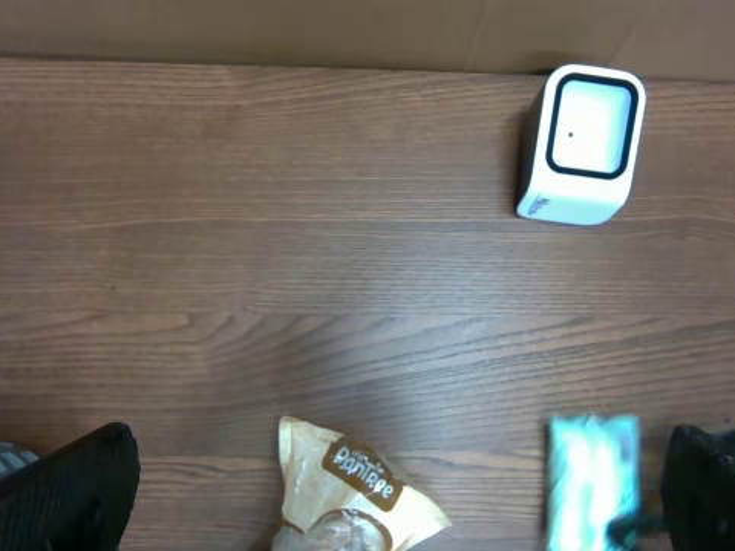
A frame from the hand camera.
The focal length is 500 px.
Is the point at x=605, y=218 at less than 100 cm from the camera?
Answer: Yes
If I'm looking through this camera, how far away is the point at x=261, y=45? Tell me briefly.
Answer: The point at x=261, y=45 sits about 48.8 cm away.
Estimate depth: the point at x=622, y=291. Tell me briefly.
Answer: I'd say 46.6 cm.
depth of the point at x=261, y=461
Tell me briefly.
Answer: It's about 43.6 cm away.
